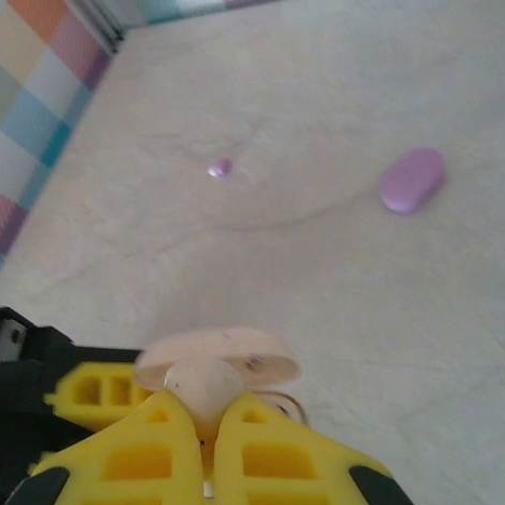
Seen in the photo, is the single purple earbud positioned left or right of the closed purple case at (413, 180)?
left

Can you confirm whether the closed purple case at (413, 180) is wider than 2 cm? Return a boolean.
true

